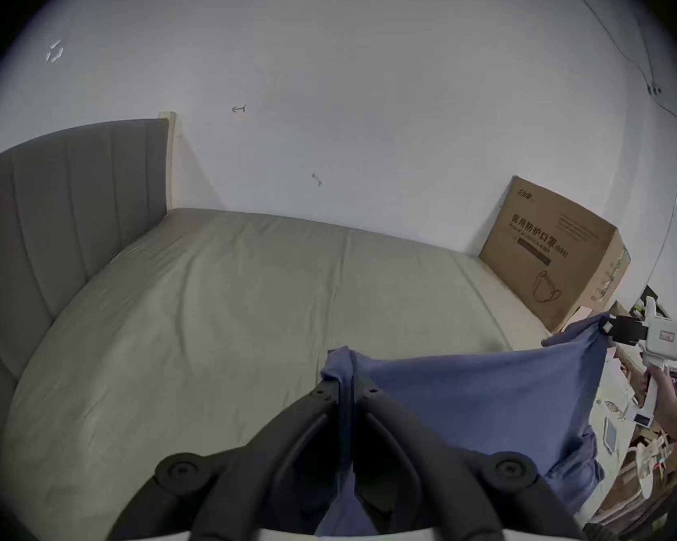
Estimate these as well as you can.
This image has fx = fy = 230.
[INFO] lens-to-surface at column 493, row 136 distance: 31 in
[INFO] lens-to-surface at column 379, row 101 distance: 27 in
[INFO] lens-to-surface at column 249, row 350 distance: 13 in
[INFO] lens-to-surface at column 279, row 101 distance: 26 in
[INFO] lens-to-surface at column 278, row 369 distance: 12 in
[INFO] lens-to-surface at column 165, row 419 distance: 8 in
